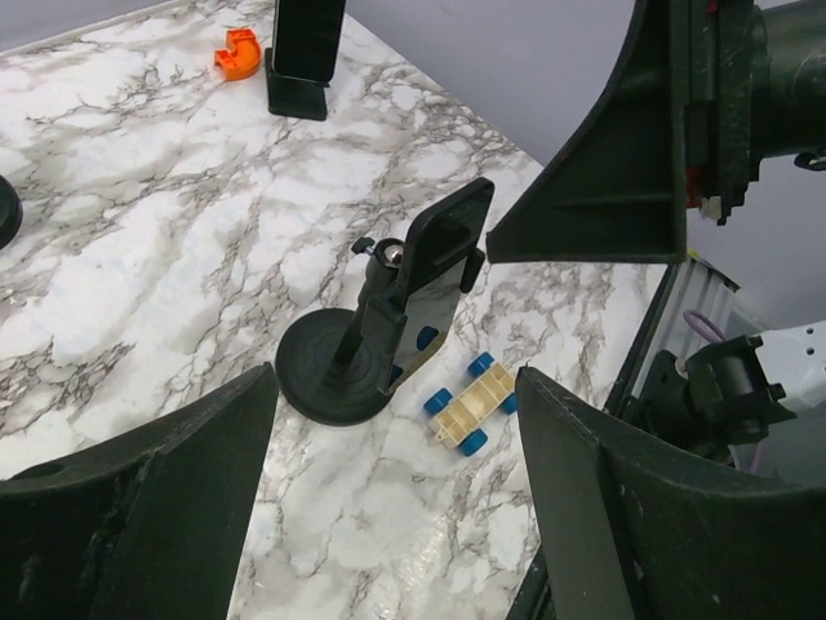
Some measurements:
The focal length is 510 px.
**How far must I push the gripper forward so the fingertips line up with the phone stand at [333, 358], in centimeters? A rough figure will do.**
18

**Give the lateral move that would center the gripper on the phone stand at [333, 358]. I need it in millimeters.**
67 left

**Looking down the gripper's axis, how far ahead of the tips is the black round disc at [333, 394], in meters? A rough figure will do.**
0.15

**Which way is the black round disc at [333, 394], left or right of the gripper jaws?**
left

